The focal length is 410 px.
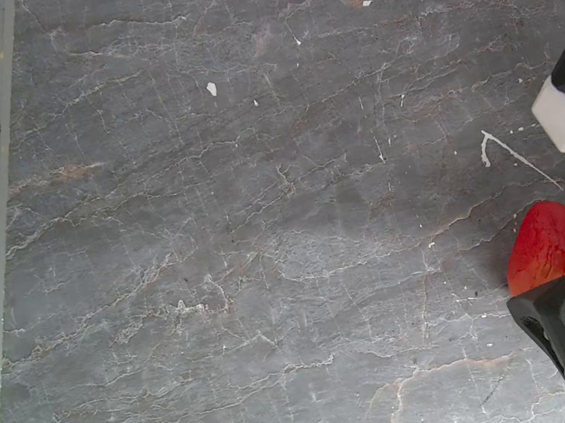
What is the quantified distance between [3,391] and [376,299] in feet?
0.863

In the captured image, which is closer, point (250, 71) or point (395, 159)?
point (395, 159)

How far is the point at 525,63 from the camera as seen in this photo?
0.898 feet

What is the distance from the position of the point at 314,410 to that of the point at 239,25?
0.264 m

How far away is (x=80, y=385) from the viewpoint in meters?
0.316

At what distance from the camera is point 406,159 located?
0.932ft

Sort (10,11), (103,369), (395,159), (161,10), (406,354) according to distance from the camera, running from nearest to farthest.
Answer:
(406,354) < (395,159) < (103,369) < (161,10) < (10,11)

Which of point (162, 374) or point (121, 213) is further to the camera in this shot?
point (121, 213)

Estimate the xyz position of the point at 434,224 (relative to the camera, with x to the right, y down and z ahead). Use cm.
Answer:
(10.6, 0.8, 27.2)

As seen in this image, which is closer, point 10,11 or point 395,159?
point 395,159

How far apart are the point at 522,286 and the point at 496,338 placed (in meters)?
0.046

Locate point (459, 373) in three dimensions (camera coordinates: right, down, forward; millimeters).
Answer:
(118, 102, 253)

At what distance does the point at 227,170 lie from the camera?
1.032 ft

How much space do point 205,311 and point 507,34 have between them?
28.4 centimetres

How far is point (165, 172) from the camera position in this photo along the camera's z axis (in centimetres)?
32.6

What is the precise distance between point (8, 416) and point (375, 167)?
299 millimetres

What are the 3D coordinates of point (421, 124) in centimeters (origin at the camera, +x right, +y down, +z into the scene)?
(10.0, -5.9, 28.6)

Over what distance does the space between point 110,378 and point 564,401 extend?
1.017ft

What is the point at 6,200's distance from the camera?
35.2cm

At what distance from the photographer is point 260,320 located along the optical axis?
292mm

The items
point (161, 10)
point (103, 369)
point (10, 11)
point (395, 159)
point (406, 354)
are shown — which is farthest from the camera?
point (10, 11)

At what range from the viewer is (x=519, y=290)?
0.228 meters

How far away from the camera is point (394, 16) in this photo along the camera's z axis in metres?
0.303
